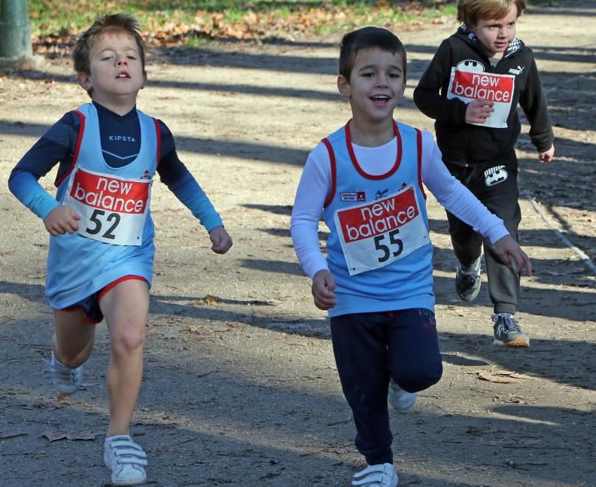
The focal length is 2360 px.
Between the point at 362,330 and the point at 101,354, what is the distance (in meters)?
3.53

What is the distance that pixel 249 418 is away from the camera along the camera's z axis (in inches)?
384

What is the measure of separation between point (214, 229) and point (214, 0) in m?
44.2

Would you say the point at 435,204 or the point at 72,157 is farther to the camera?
the point at 435,204

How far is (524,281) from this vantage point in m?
14.5

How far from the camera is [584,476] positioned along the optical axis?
8458mm

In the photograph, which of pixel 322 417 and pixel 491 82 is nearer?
pixel 322 417

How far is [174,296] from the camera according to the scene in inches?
530

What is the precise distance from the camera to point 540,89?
40.5 feet

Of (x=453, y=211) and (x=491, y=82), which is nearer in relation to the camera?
(x=453, y=211)

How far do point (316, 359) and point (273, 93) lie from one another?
15.8 meters

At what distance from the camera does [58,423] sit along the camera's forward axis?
377 inches

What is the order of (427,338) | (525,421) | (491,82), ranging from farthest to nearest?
(491,82) → (525,421) → (427,338)

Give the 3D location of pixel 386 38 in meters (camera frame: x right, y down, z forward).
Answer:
(0.31, -0.72, 8.27)

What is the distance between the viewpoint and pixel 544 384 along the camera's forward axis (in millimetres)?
10676

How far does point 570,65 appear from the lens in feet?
106

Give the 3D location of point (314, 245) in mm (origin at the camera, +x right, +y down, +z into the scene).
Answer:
(55, 5, 8008)

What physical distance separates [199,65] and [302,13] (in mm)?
10906

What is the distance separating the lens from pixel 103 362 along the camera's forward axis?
11.2 meters

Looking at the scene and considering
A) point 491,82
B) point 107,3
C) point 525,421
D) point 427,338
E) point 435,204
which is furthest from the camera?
point 107,3

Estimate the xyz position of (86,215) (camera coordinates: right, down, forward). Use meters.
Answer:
(-0.77, -0.10, 8.62)

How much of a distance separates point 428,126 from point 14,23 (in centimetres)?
595

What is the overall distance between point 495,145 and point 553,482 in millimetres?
3900
